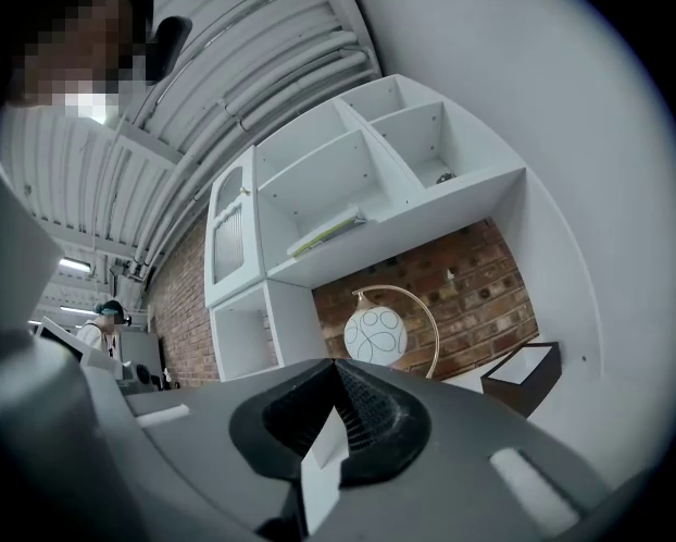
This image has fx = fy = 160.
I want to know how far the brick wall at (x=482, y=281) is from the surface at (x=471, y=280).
About 39 mm, straight-line.
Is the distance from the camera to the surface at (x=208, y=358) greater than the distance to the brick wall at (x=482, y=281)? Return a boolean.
true
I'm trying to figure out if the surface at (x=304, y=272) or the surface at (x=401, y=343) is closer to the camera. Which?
Pretty sure it's the surface at (x=401, y=343).
